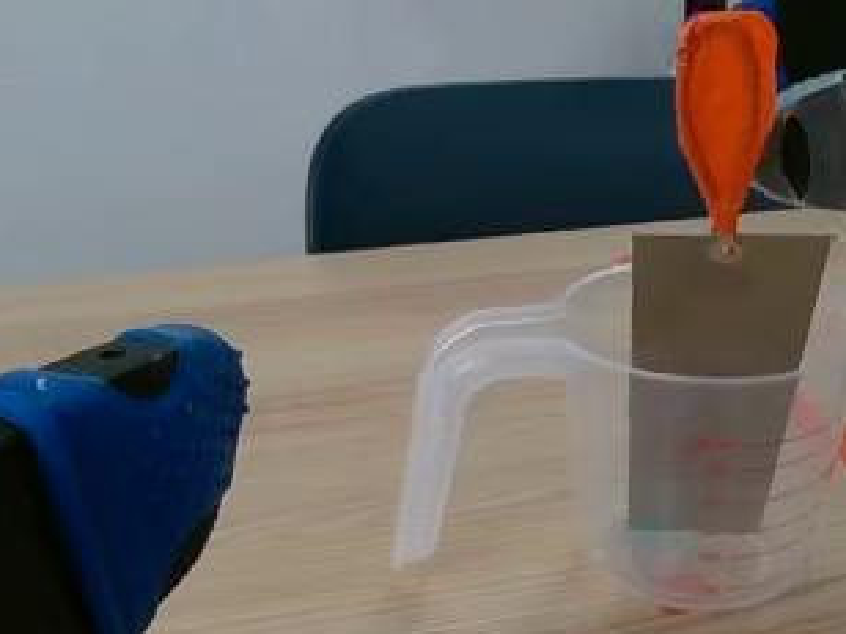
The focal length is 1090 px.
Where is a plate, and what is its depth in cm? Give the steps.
Position in the image: (726, 360)
Edge pixels: (633, 378), (795, 384)
Span in pixels = sqrt((795 - 633)**2 + (384 - 378)**2) = 162 px
True span ~ 4.3 cm
Depth = focal length * true span / span in pixels = 1090 * 4.3 / 162 = 28.9 cm
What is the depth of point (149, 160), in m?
1.34
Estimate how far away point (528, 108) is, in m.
0.78
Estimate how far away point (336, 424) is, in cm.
45.9
